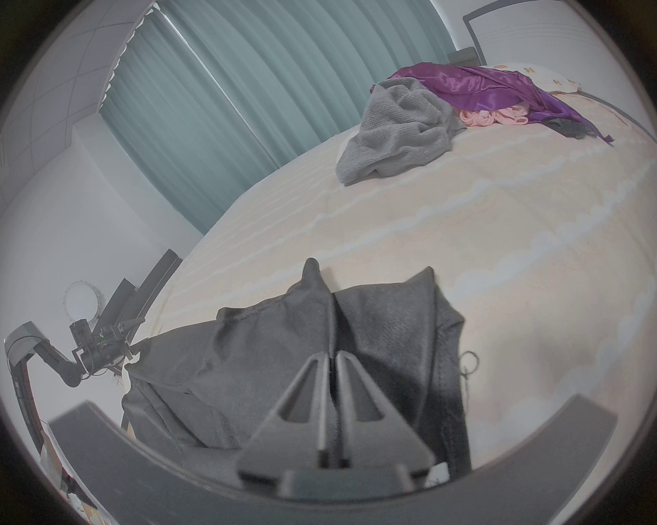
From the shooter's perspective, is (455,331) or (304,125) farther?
(304,125)

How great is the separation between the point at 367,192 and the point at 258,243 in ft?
0.653

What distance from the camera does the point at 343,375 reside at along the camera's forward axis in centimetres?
6.7

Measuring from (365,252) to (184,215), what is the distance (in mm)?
2720

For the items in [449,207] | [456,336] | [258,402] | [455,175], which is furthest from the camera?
[455,175]

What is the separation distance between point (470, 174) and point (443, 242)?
0.101 metres

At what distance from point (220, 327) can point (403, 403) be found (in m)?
0.173

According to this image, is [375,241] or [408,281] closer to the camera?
[408,281]

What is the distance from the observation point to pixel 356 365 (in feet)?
0.238

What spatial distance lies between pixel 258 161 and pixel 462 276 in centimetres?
173.7

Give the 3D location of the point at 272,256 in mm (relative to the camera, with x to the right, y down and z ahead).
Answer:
(-75, -9, 235)

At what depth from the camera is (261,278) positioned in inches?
8.26

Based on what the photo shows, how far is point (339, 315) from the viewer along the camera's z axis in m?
0.108

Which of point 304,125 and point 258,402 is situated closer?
point 258,402

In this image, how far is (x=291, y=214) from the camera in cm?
30.7

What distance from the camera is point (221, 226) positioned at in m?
0.721

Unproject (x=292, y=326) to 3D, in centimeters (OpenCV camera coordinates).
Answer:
(-2.6, 4.6, 12.4)

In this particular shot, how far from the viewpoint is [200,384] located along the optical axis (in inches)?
4.85

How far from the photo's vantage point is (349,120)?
1.102 meters

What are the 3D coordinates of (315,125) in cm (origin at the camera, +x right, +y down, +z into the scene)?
(-9.5, -105.9, 115.2)

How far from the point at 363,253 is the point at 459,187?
114 millimetres

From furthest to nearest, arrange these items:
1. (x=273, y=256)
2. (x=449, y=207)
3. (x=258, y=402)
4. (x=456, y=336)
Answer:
(x=273, y=256)
(x=449, y=207)
(x=258, y=402)
(x=456, y=336)

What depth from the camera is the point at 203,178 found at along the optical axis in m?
1.536
